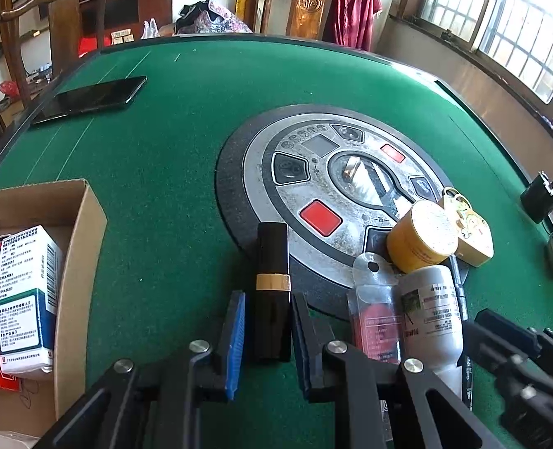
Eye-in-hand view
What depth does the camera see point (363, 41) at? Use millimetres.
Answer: About 853 mm.
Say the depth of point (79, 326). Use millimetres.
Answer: Close to 89 mm.
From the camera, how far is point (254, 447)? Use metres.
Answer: Estimated at 0.08 m.
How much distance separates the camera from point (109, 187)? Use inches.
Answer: Approximately 6 in.
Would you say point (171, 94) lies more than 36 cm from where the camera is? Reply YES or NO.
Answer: NO.
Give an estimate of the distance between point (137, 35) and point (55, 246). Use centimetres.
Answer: Looks like 220 cm.
